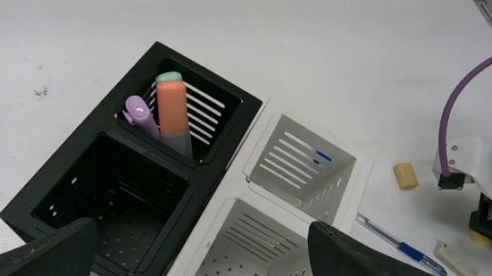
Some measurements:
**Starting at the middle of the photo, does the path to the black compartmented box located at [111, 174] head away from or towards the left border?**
Towards.

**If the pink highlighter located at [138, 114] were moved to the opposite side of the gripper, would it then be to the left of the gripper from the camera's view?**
No.

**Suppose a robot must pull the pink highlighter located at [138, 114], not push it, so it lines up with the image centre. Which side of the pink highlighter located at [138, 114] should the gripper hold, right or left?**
Right.

